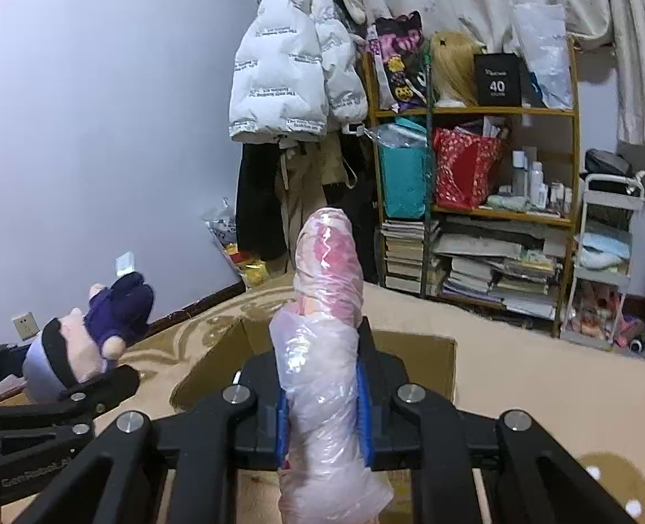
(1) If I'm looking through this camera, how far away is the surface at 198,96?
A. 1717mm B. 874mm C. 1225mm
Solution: C.
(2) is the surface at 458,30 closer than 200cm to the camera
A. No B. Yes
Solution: B.
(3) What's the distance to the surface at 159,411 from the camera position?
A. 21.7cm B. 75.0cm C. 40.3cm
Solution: C.
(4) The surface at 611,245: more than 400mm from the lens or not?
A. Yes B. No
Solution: A.
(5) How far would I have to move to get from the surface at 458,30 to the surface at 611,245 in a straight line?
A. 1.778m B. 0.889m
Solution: B.
